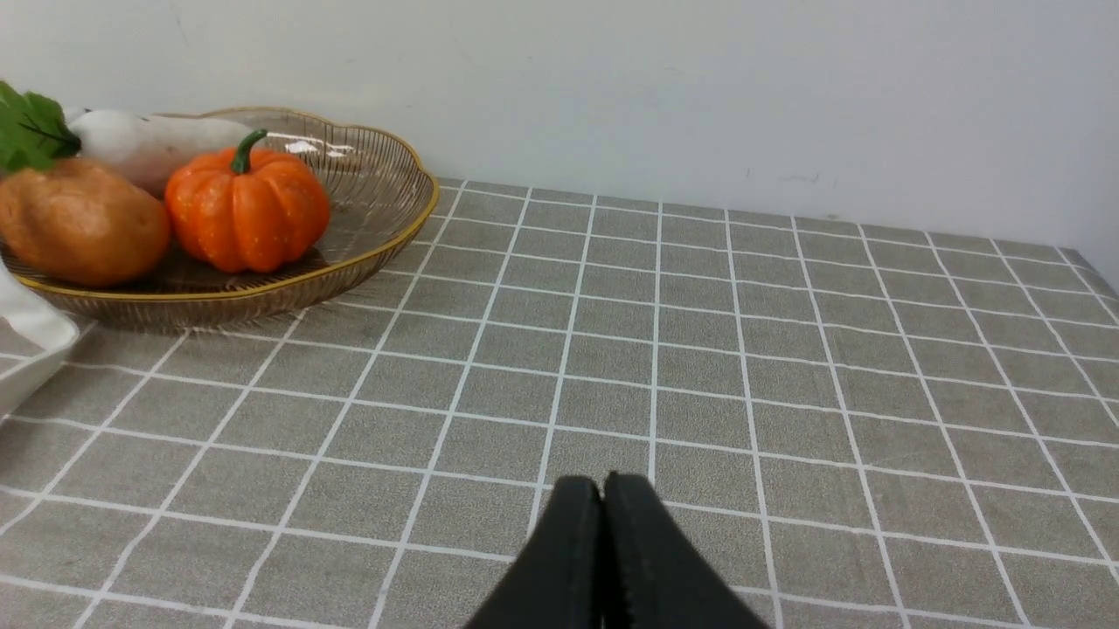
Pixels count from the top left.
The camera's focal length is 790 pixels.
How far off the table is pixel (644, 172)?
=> 19 millimeters
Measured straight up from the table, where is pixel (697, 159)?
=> 33 millimeters
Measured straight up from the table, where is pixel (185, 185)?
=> 52 millimeters
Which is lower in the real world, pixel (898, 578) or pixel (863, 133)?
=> Pixel (898, 578)
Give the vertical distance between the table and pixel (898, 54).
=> 119 millimeters
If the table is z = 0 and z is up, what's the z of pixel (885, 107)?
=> 85 millimeters
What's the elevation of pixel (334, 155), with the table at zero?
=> 23 millimeters
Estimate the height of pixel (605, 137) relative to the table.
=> 42 millimeters
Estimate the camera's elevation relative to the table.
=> 242 millimeters
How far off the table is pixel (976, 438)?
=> 0 millimeters
